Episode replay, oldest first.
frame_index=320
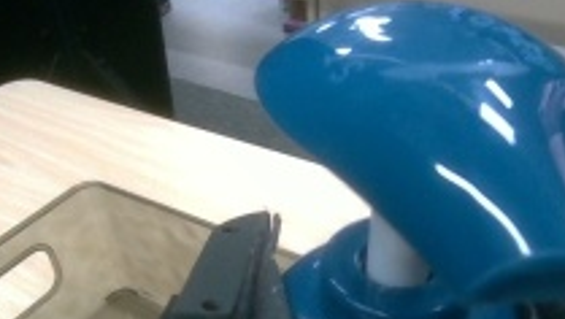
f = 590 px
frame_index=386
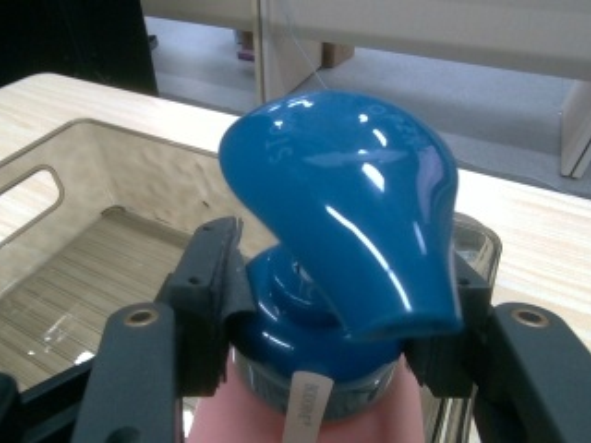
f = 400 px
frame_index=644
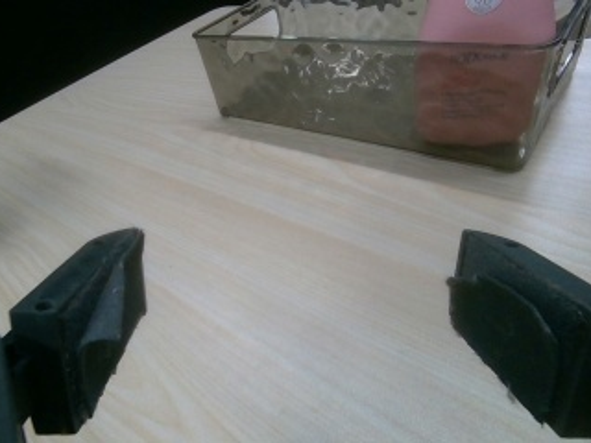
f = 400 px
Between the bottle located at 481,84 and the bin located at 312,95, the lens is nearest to the bottle.
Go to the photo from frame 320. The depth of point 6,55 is 1304mm.
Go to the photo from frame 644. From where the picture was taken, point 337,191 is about 270mm away.
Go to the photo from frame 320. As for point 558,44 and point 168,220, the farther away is point 558,44.
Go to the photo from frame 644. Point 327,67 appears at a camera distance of 272mm.
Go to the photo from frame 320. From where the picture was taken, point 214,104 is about 1875mm away.
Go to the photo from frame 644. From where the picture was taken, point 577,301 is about 69mm away.
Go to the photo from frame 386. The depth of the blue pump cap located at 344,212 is 58mm.
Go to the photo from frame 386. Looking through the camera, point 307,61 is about 1721mm away.
